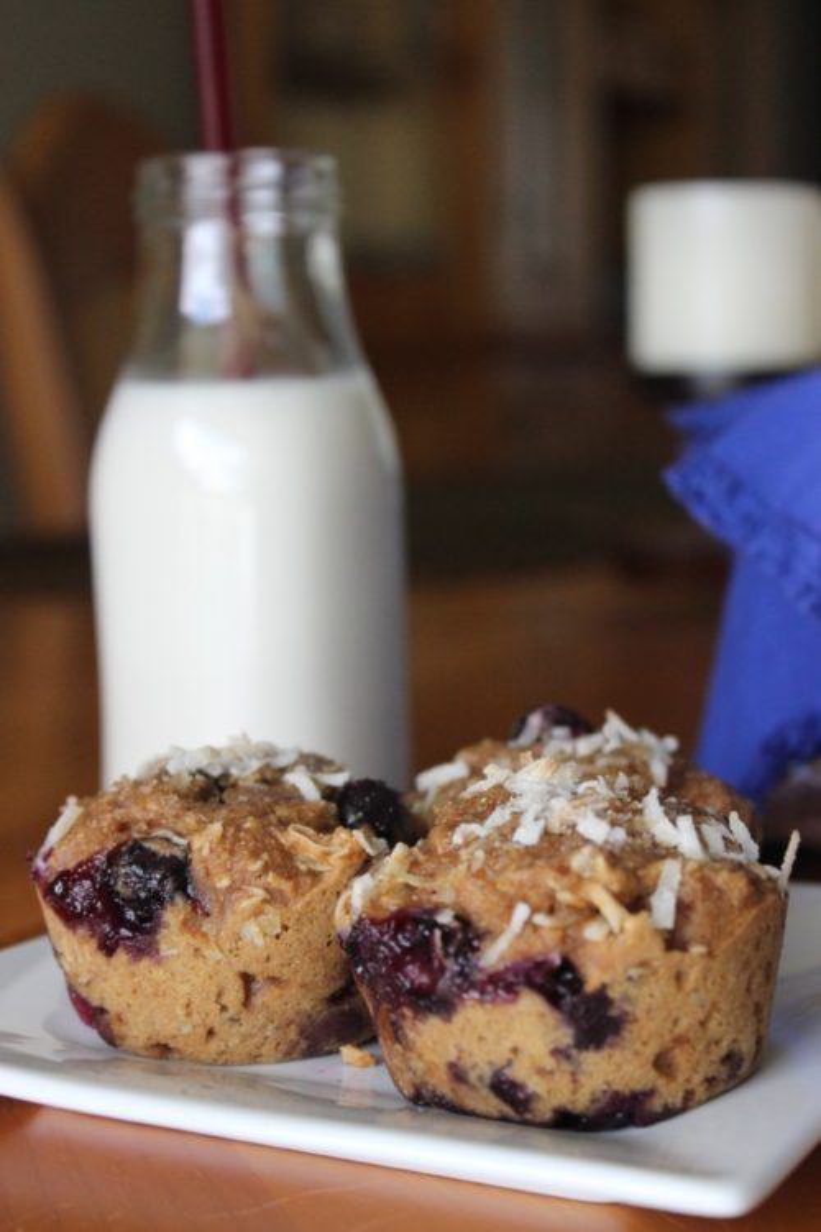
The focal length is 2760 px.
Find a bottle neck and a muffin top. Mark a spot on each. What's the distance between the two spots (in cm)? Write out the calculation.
Bottle neck: at (238, 271), depth ~ 60.3 cm
Muffin top: at (572, 840), depth ~ 43.9 cm
Gap across the image ~ 12.7 cm
Depth gap = 60.3 - 43.9 = 16.4 cm
Straight-line distance = sqrt(gap across the image**2 + depth gap**2) = sqrt(12.7**2 + 16.4**2) = 20.7 cm
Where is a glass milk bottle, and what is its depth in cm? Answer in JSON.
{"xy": [248, 480], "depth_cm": 59.8}
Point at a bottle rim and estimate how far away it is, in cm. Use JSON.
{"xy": [237, 184], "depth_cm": 59.5}
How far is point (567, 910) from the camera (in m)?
0.427
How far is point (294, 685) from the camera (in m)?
0.600
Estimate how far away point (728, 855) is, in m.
0.440
